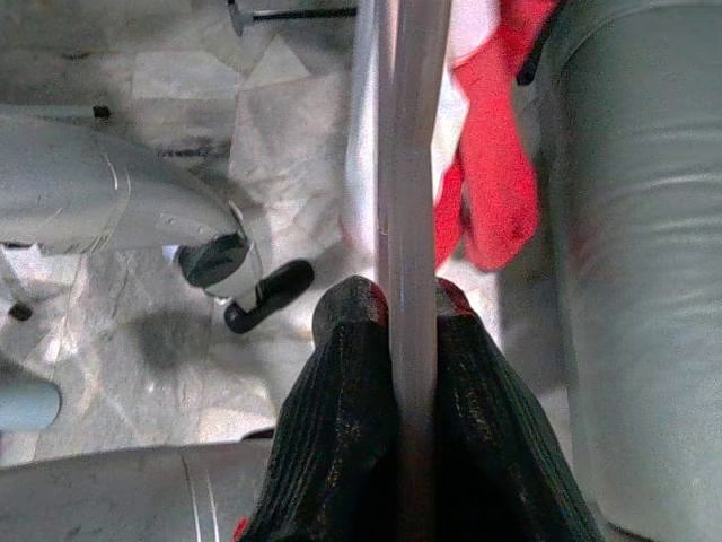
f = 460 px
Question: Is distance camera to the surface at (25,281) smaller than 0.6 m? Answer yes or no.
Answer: no

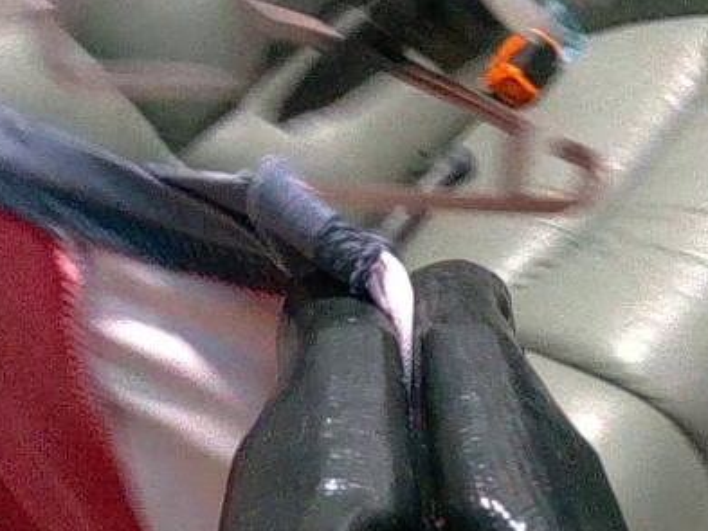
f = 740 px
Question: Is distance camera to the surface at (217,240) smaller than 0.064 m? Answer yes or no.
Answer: no

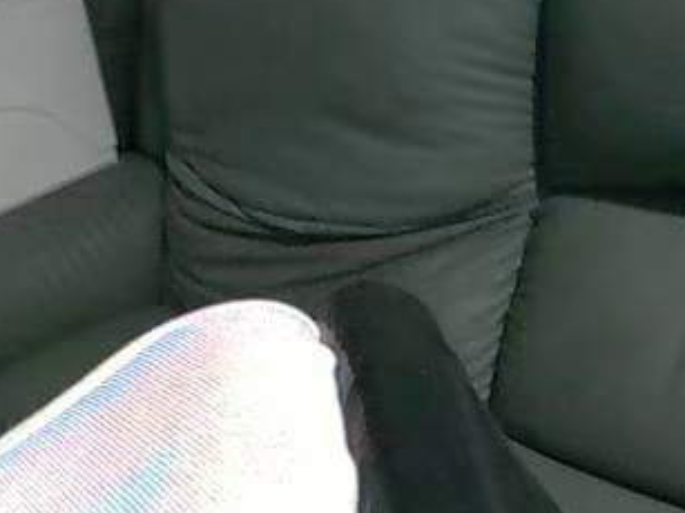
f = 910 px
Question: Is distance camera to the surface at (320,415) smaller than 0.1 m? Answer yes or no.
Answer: yes

